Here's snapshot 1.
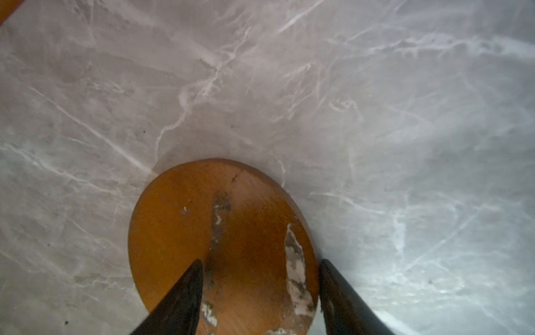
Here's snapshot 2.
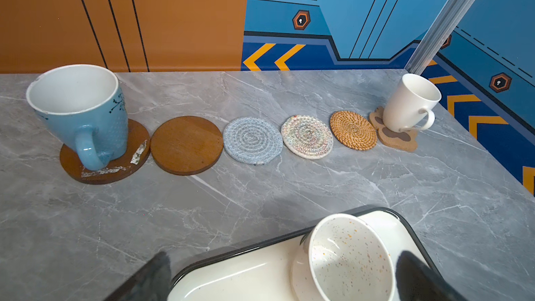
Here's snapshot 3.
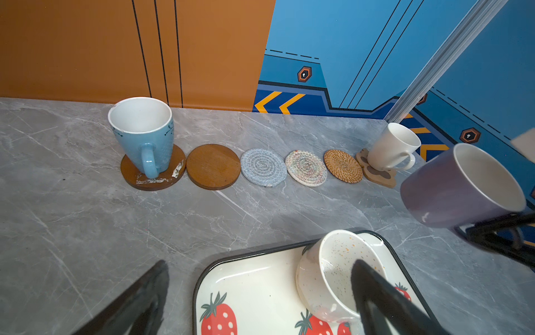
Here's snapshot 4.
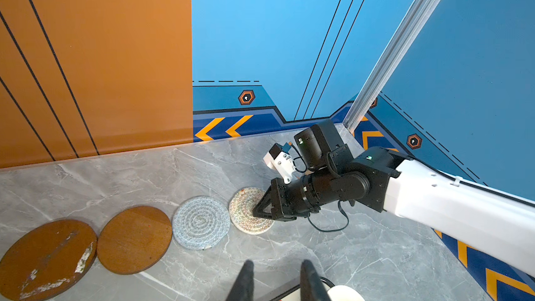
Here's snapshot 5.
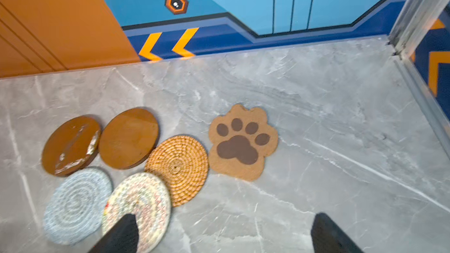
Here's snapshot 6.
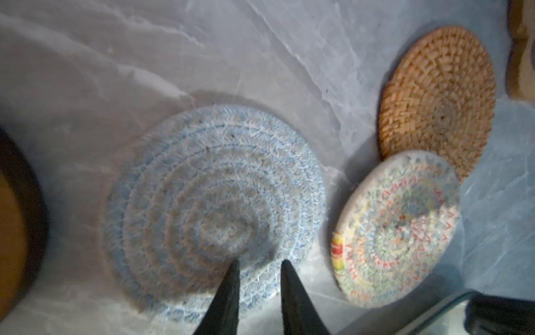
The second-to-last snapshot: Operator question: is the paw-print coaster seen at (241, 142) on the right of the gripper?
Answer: Yes.
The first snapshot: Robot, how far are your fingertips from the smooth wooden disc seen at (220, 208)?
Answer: 3.6 centimetres.
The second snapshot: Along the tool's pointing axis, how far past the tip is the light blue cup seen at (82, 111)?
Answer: 16.8 centimetres.
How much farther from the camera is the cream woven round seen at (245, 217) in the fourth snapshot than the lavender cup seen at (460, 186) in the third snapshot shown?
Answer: 23.1 centimetres.
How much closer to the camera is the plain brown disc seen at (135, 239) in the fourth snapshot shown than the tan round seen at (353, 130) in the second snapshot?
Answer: 13.1 centimetres.
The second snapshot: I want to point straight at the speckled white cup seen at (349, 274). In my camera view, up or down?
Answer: Down.
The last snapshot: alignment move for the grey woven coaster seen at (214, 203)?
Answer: Left 2.1 centimetres / up 3.3 centimetres.
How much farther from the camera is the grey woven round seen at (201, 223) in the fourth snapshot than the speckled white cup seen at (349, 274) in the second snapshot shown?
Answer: 11.6 centimetres.
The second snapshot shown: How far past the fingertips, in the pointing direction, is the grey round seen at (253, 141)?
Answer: 30.2 centimetres.
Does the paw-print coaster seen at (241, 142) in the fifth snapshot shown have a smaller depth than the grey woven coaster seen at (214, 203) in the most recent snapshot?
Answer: No.
